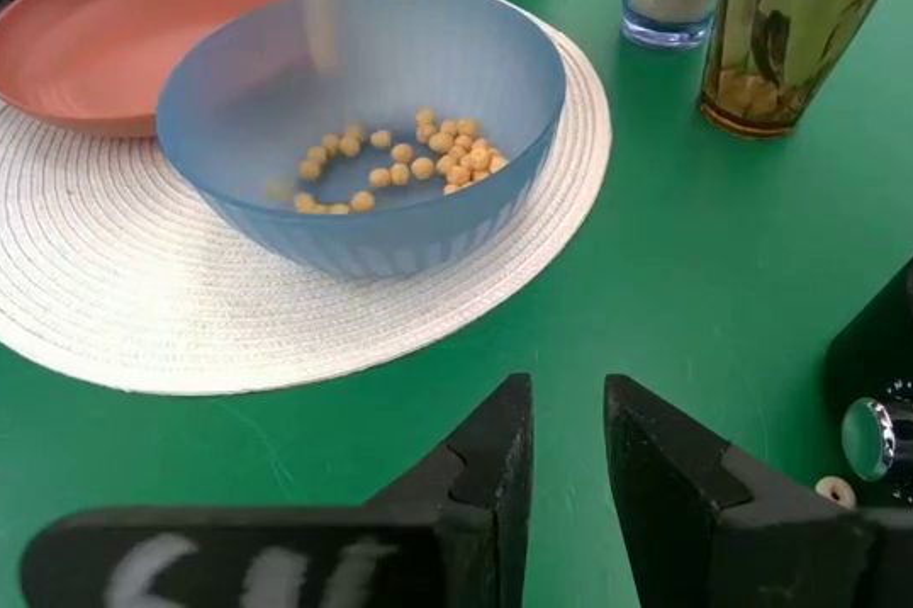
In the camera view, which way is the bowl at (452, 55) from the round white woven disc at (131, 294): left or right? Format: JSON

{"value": "right"}

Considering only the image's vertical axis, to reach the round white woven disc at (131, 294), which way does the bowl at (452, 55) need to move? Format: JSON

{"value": "down"}

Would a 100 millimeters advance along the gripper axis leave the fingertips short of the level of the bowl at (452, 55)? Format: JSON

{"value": true}

